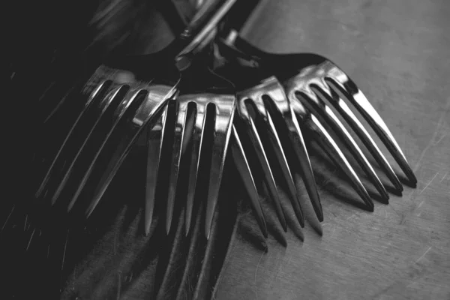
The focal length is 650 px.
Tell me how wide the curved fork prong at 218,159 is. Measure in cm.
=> About 0.3 cm across.
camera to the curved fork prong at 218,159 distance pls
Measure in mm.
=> The camera is 174 mm from the curved fork prong at 218,159.
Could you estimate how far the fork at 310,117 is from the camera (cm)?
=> Its depth is about 19.0 cm.
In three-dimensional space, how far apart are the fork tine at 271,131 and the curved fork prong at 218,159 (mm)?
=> About 19 mm.
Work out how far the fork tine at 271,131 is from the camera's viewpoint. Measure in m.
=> 0.183 m.
